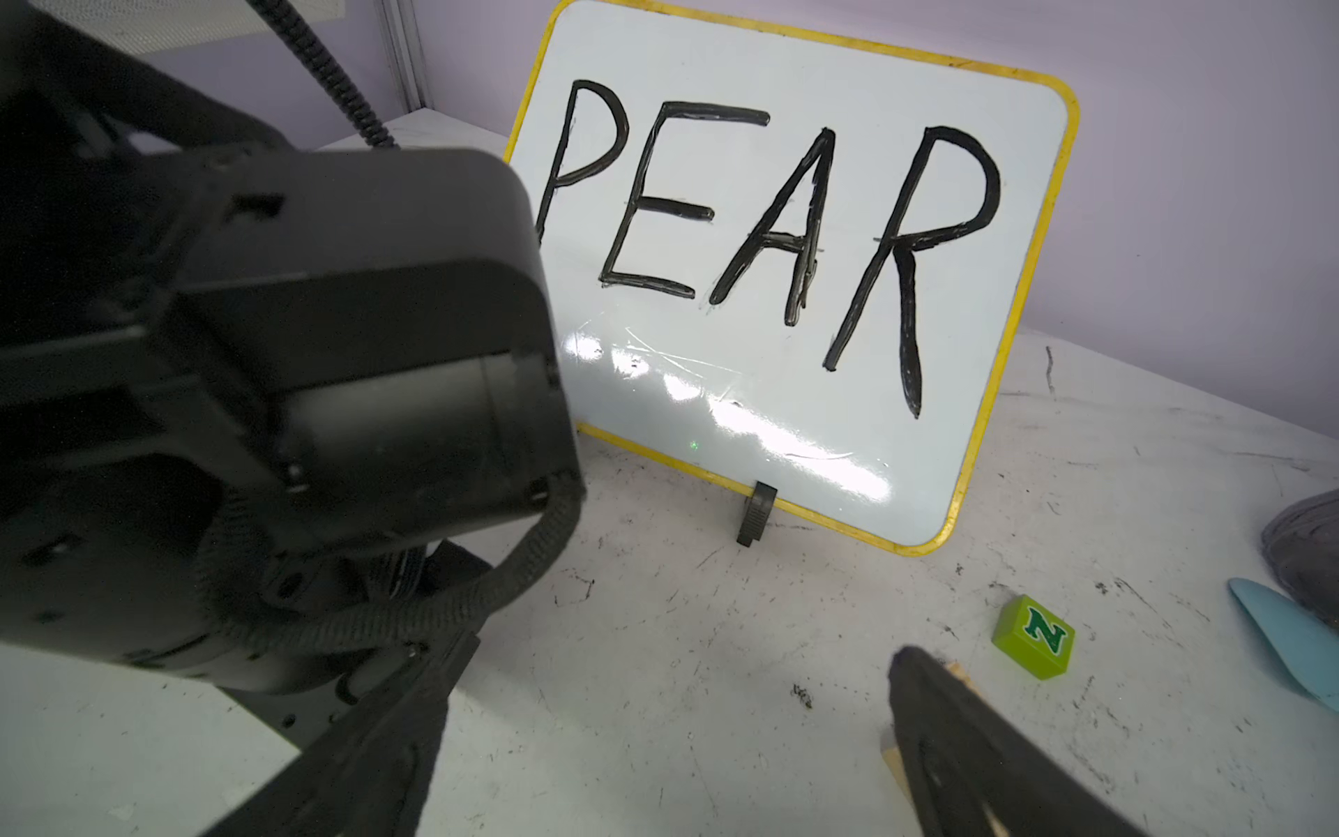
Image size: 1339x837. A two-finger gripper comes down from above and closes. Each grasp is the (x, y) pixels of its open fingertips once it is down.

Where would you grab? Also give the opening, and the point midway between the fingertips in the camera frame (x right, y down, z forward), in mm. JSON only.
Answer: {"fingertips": [[981, 608], [1073, 674]], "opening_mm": 52, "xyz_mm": [216, 128, 277]}

